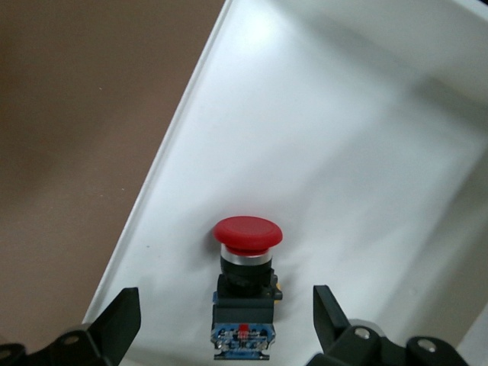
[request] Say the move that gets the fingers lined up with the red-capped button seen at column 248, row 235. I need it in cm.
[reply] right 1.2, then up 3.2
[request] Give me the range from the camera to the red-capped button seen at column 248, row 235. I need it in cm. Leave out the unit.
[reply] 16.1
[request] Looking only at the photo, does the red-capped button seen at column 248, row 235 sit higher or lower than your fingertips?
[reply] higher
